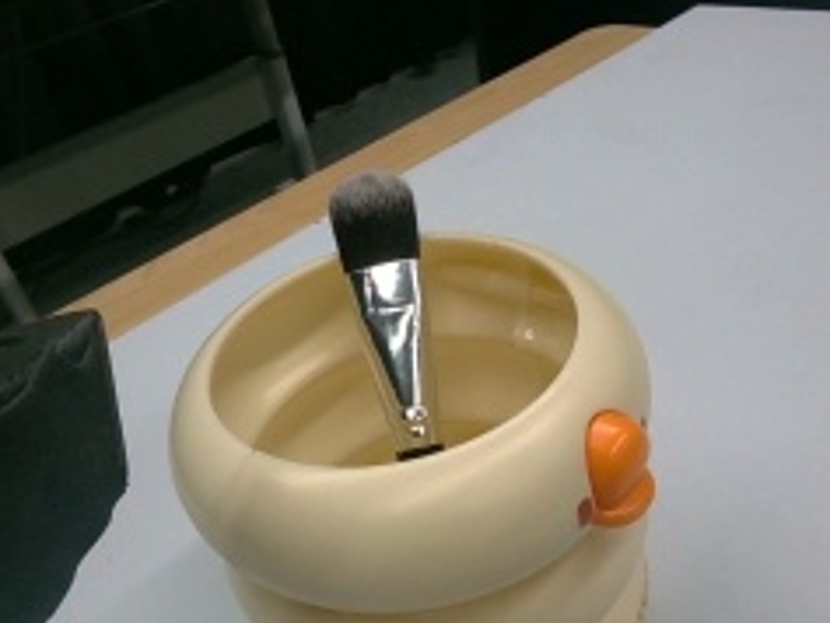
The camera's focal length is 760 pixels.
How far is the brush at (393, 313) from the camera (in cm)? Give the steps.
True size ≈ 1.6 cm
Opposite edges: (358, 321), (423, 308)
Size in the image = √((423 - 358)² + (321 - 308)²) = 66 px
Distance from the camera = focal length × true size / size in the image = 760 × 1.6 / 66 = 18.4 cm
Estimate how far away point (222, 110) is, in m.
1.83
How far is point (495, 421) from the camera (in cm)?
22.3
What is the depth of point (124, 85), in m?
1.72
